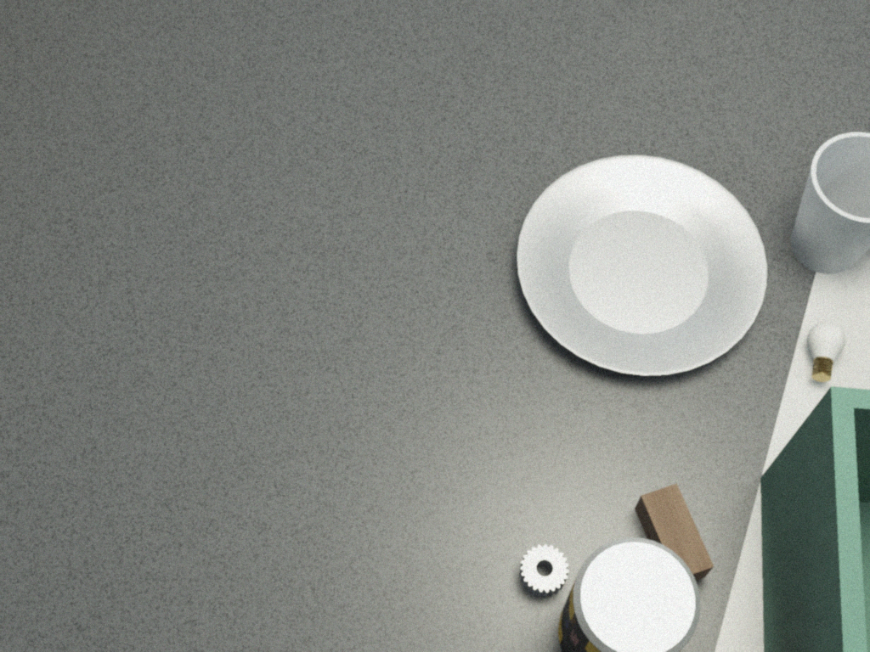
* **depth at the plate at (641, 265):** 915 mm
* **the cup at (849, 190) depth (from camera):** 900 mm
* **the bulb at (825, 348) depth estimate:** 863 mm
